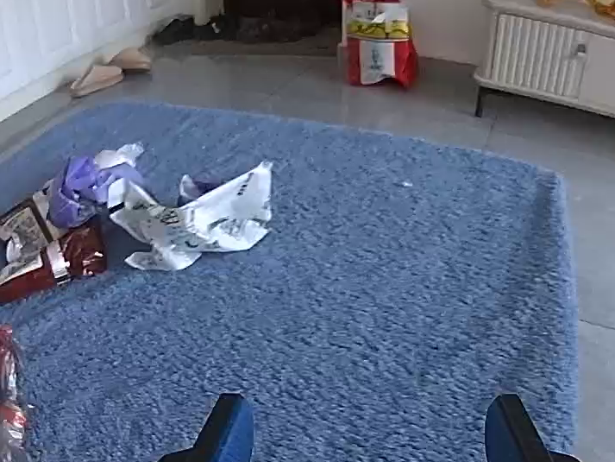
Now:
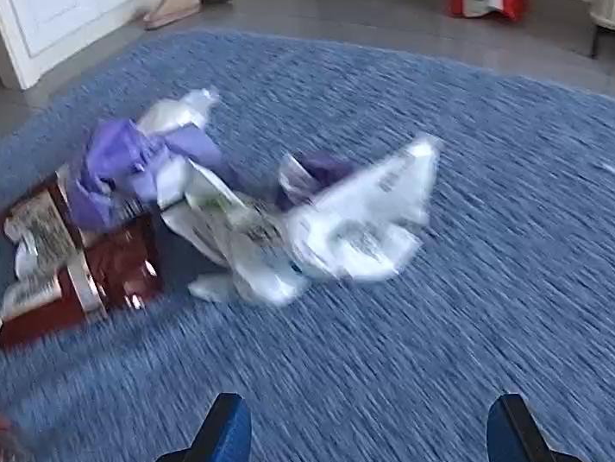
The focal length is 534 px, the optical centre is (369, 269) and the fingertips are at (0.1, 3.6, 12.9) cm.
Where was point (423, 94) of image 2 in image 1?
[283, 144]
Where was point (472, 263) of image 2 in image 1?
[300, 243]
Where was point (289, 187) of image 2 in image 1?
[185, 195]
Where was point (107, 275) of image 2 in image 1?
[72, 255]
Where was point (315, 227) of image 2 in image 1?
[199, 216]
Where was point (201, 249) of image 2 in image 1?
[132, 234]
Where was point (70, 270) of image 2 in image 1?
[48, 252]
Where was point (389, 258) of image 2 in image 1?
[244, 238]
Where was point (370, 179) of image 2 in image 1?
[231, 187]
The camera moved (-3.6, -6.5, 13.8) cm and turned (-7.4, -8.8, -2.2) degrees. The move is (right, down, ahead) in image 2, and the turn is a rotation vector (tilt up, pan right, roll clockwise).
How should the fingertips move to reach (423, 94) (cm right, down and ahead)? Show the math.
Same point in image 1: (283, 144)
Lens distortion: too large to triangulate
Depth ≈ 34.2 cm
Right of the camera ≈ 3.6 cm
Down from the camera ≈ -11.7 cm
Offset = (right, down, depth) - fingertips = (3.6, -11.7, 34.2) - (0.1, 3.6, 12.9) = (3.5, -15.3, 21.3) cm
Between the fingers? no
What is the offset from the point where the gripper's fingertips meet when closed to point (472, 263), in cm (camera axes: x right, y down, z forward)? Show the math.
Same point in image 1: (300, 243)
Lens distortion: small
Corrected for the turn = (300, 243) rotated by (7.4, 8.8, 2.2) degrees = (384, 172)
Disparity in y = 172 - 263 = -91 px
Pixels from centre = 172 - 269 = -97 px
Depth = (focal length * move down - pixels from centre * move ahead) / disparity = (534 * (-6.5) - (-97) * 13.8) / (-91) = (-3471 - (-1338.6)) / (-91) = -2132.4 / (-91) = 23.4 cm
Right of the camera = (x - centre x) * depth / focal length = (472 - 369) * 23.4 / 534 = 4.5 cm
Down from the camera = (y - centre y) * depth / focal length = (263 - 269) * 23.4 / 534 = -0.3 cm
Offset = (right, down, depth) - fingertips = (4.5, -0.3, 23.4) - (0.1, 3.6, 12.9) = (4.4, -3.9, 10.5) cm
Between the fingers? no
